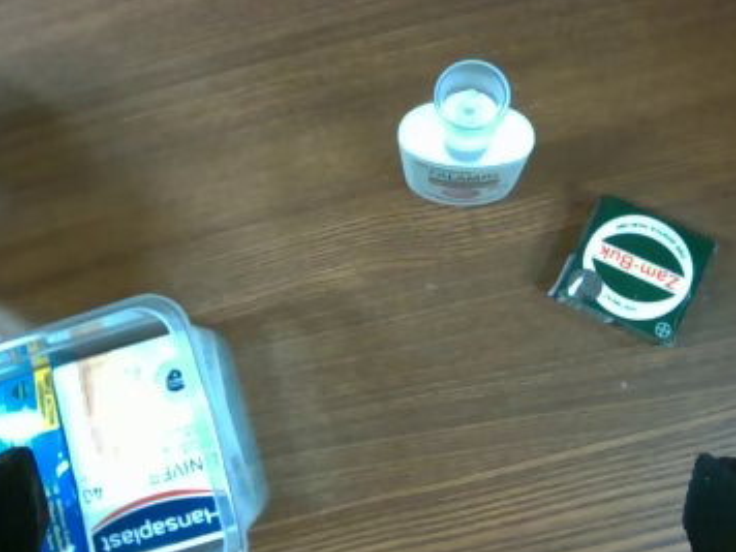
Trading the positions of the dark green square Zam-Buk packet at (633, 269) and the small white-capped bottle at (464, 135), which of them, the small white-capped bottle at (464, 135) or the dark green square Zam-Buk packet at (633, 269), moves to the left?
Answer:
The dark green square Zam-Buk packet
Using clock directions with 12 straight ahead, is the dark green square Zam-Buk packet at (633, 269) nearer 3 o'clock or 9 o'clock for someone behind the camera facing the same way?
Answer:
3 o'clock
